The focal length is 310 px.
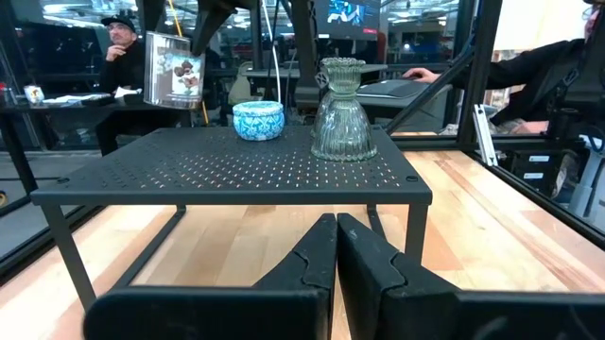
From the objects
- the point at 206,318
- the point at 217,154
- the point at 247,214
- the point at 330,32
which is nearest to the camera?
the point at 206,318

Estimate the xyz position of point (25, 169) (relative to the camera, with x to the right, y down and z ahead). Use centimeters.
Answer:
(-240.3, -3.4, 260.6)

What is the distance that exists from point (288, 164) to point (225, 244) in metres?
0.19

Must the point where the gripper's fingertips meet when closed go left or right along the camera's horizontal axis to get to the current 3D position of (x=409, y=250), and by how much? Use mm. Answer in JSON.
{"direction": "right", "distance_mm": 81}

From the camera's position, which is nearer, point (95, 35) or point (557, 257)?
point (557, 257)

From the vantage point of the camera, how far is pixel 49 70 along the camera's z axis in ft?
10.49

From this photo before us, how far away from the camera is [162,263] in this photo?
382 mm

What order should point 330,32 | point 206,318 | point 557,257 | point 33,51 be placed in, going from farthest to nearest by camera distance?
1. point 33,51
2. point 330,32
3. point 557,257
4. point 206,318

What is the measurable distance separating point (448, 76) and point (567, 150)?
361 mm

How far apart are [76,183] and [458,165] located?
683 millimetres

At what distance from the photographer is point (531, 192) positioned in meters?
0.53

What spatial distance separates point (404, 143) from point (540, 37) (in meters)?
2.76

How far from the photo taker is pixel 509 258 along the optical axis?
1.236 ft

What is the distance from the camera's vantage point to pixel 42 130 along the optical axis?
3425 millimetres

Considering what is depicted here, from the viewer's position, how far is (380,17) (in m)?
1.60

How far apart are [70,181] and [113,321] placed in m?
0.30

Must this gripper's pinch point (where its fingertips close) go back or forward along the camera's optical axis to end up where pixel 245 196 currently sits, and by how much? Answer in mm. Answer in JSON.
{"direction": "forward", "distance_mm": 139}

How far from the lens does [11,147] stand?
248.3cm

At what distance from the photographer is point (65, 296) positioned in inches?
13.07

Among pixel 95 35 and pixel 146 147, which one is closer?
pixel 146 147

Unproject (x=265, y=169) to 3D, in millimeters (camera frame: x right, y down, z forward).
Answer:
(-38, -4, 291)

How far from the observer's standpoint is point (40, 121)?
11.169ft

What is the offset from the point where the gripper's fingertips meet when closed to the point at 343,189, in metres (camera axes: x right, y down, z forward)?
(0.021, -0.006, 0.139)

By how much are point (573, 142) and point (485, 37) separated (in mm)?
362

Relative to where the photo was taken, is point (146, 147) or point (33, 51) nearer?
point (146, 147)

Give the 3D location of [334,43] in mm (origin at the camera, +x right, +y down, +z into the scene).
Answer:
(132, -588, 1384)

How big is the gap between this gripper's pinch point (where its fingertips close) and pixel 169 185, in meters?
0.20
